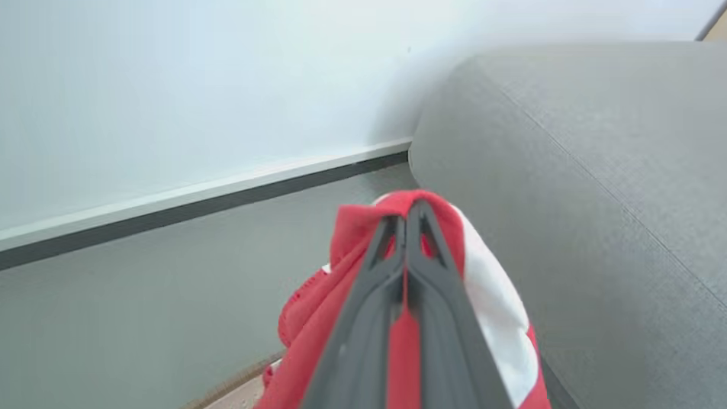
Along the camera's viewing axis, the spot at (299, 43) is 19.8 inches out.
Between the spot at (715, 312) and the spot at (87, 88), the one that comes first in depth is the spot at (715, 312).
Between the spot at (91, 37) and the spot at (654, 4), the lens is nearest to the spot at (91, 37).
